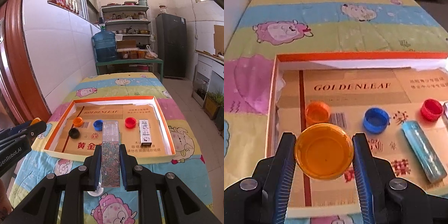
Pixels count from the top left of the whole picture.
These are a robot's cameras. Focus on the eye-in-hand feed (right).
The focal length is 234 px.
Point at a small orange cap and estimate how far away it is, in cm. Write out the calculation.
Position in the image: (317, 112)
Opposite edges: (304, 115), (330, 110)
Size in pixels = √((330 - 304)² + (115 - 110)²) = 26 px
Physical size ≈ 3.1 cm
Distance from the camera = focal length · physical size / size in pixels = 234 · 3.1 / 26 = 27.9 cm
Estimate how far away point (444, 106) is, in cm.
29.9
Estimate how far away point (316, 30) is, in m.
0.473
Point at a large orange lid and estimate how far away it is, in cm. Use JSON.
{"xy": [323, 151], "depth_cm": 11.7}
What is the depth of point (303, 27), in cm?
48.2
